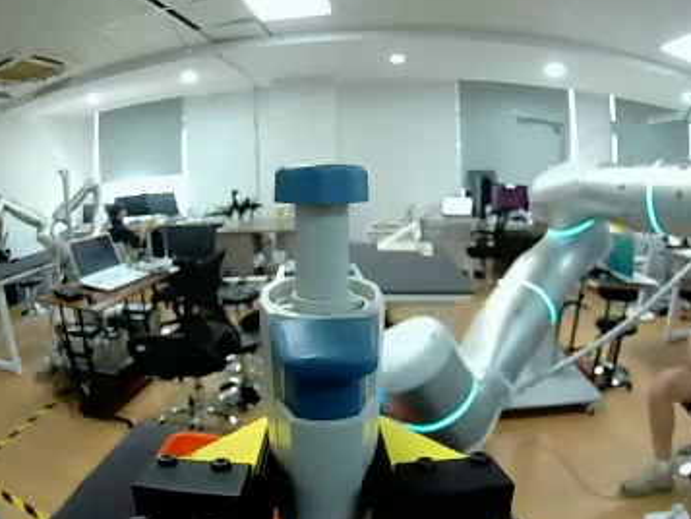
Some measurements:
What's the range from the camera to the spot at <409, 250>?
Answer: About 2.68 meters.
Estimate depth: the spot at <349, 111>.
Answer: About 4.95 meters.
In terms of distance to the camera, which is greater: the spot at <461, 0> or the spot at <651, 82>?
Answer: The spot at <651, 82>.
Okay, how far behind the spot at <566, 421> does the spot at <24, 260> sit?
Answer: About 0.82 meters.
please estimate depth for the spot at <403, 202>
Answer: About 5.11 meters.
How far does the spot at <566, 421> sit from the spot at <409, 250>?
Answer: About 1.45 meters.
